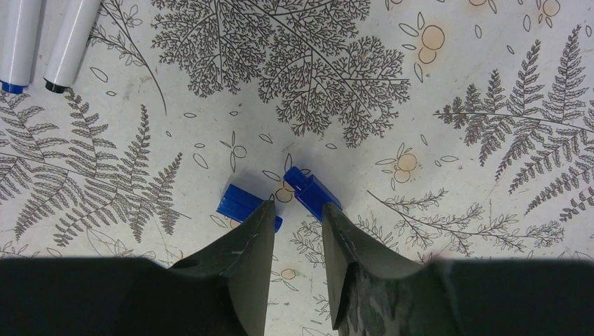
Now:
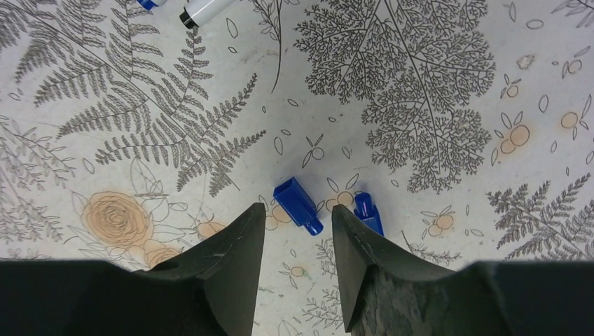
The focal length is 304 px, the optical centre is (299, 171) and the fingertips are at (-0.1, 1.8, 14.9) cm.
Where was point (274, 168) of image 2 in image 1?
[209, 184]
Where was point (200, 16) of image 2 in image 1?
[62, 78]
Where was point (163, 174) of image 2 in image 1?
[118, 233]
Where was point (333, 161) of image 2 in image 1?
[258, 152]
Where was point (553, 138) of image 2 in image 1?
[472, 23]
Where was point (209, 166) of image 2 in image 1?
[152, 207]
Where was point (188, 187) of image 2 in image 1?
[145, 235]
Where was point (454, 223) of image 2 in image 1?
[419, 159]
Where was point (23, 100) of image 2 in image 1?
out of view
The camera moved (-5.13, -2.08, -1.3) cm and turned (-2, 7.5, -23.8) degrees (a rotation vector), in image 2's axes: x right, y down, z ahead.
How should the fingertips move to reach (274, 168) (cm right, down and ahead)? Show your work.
In image 1: (209, 184)
Lens distortion: small
Corrected for the turn = (209, 184) rotated by (2, -7.5, 23.8) degrees = (170, 126)
Disparity in x = 170 − 274 = -104 px
Pixels from centre = 170 − 299 = -129 px
Depth = (focal length × move right − pixels from centre × move ahead) / disparity = (304 × (-5.13) − (-129) × (-1.3)) / (-104) = (-1559.52 − 167.7) / (-104) = -1727.22 / (-104) = 16.6 cm
Right of the camera = (x − centre x) × depth / focal length = (274 − 299) × 16.6 / 304 = -1.4 cm
Down from the camera = (y − centre y) × depth / focal length = (168 − 171) × 16.6 / 304 = -0.2 cm
From the fingertips = (right, down, depth) − fingertips = (-1.4, -0.2, 16.6) − (-0.1, 1.8, 14.9) = (-1.3, -2.0, 1.7) cm
Between the fingers? no
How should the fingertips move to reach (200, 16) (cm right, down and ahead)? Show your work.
In image 1: (62, 78)
Lens distortion: small
Corrected for the turn = (62, 78) rotated by (2, -7.5, 23.8) degrees = (57, -53)
Disparity in x = 57 − 200 = -143 px
Pixels from centre = 57 − 299 = -242 px
Depth = (focal length × move right − pixels from centre × move ahead) / disparity = (304 × (-5.13) − (-242) × (-1.3)) / (-143) = (-1559.52 − 314.6) / (-143) = -1874.12 / (-143) = 13.1 cm
Right of the camera = (x − centre x) × depth / focal length = (200 − 299) × 13.1 / 304 = -4.3 cm
Down from the camera = (y − centre y) × depth / focal length = (16 − 171) × 13.1 / 304 = -6.7 cm
From the fingertips = (right, down, depth) − fingertips = (-4.3, -6.7, 13.1) − (-0.1, 1.8, 14.9) = (-4.2, -8.5, -1.8) cm
Between the fingers? no
